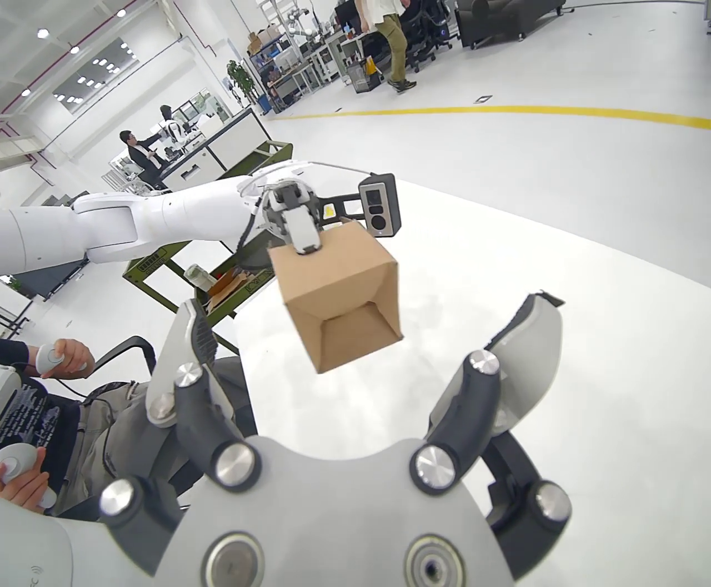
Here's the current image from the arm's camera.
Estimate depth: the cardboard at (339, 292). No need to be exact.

19cm

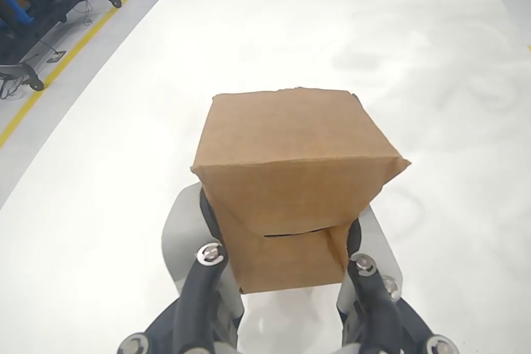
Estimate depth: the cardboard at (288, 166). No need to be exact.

8cm

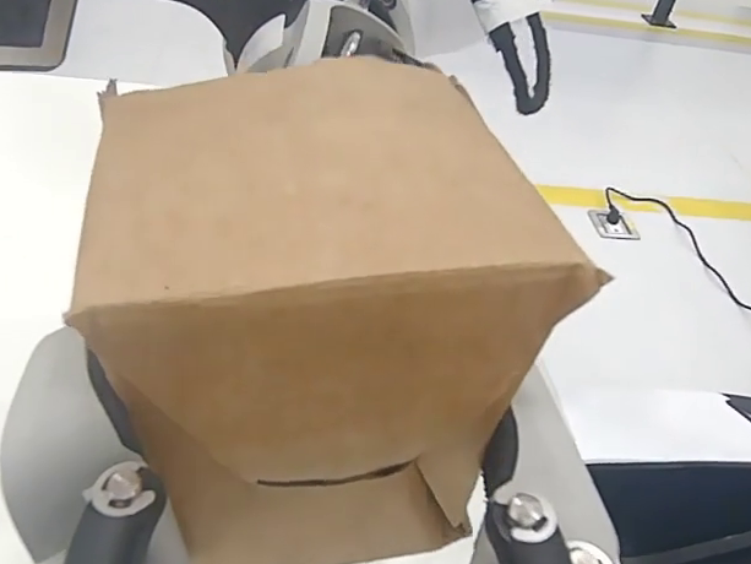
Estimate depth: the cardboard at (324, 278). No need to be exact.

8cm

